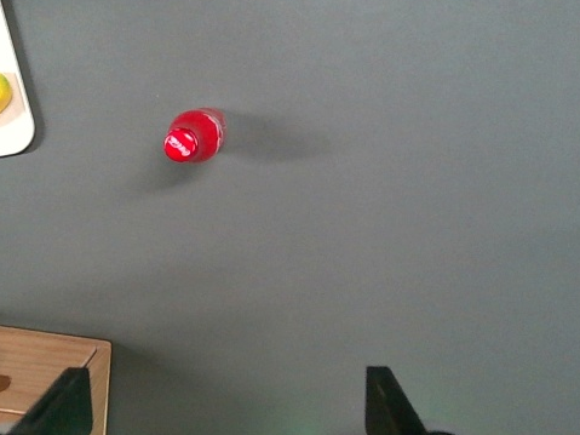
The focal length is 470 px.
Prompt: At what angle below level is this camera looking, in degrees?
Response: about 75 degrees

